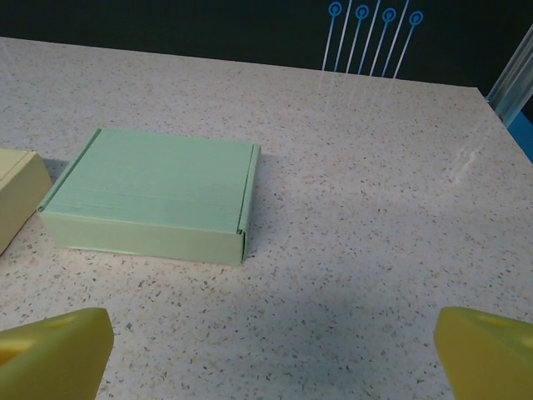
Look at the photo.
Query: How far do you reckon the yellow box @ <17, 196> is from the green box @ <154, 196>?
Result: 11.3 centimetres
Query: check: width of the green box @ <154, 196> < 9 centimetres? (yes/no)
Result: no
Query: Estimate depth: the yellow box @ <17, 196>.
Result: 25.5 centimetres
